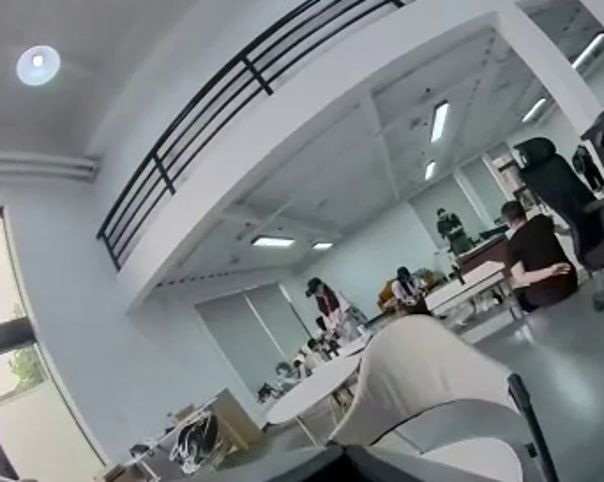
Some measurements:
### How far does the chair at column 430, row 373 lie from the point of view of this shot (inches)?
23.6 in

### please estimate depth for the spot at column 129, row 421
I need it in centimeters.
252.7 cm

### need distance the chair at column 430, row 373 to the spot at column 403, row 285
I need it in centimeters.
344.7 cm

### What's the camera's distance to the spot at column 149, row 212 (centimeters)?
340.6 cm

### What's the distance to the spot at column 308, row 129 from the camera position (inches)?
98.6 in

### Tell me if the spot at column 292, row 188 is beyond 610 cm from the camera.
nope

